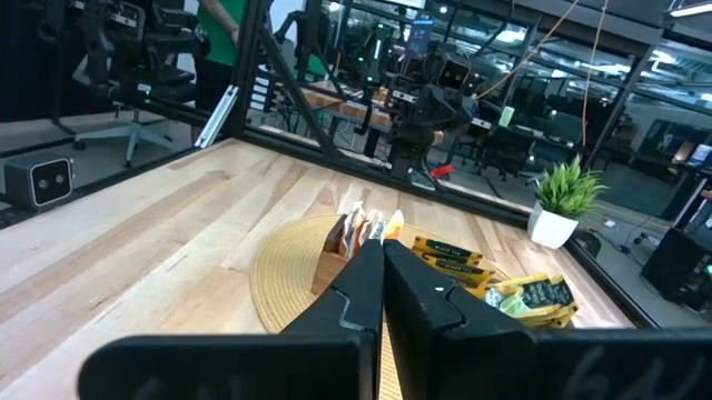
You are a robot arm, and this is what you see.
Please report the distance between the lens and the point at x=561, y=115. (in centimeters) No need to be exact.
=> 394 cm
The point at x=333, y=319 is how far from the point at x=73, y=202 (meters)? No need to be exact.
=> 0.46 m
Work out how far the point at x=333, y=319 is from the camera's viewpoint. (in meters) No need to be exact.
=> 0.06 m
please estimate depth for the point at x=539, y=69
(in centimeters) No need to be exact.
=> 386 cm
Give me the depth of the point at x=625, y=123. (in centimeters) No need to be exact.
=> 396 cm
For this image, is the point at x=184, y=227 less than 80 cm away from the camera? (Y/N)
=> Y
